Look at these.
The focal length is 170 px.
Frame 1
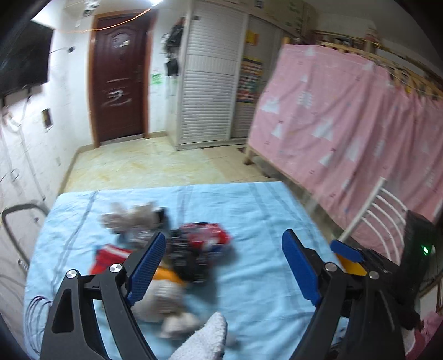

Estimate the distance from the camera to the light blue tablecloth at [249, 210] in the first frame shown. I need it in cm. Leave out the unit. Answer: 33.9
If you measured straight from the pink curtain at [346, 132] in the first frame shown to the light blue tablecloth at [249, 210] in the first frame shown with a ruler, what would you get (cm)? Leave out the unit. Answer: 122.2
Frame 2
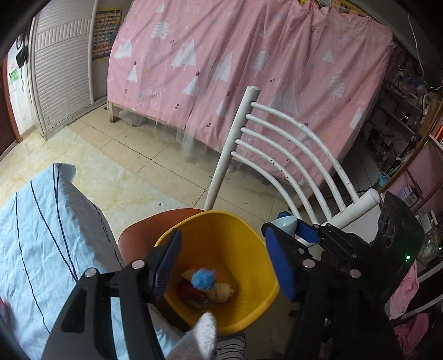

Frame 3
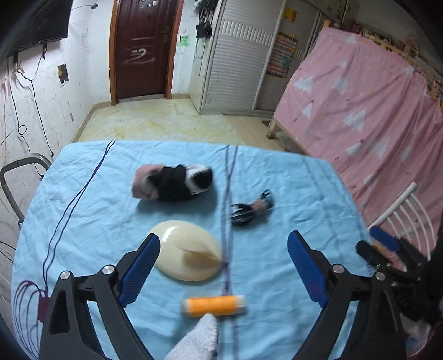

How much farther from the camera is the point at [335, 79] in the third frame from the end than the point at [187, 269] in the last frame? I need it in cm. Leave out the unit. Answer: 82.2
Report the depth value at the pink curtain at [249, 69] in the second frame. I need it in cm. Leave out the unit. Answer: 83.2
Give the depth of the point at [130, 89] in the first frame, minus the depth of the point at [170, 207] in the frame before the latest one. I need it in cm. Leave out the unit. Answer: 80.2
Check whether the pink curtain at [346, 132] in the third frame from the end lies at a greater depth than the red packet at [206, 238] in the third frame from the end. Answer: Yes
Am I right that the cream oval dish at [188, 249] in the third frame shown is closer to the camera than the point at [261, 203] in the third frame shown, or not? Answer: Yes
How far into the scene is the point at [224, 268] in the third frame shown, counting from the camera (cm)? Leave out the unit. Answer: 16.1
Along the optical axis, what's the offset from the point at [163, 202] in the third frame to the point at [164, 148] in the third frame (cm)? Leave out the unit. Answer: 6.4
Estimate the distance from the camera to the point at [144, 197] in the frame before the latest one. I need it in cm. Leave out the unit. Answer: 103.8
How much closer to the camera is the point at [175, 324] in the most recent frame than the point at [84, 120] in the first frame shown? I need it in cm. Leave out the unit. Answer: 154.1
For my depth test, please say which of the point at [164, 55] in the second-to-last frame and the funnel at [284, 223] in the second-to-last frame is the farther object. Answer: point at [164, 55] in the second-to-last frame
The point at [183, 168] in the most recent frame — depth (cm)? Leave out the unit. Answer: 19.3
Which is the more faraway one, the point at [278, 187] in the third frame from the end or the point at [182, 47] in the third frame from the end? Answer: point at [182, 47] in the third frame from the end
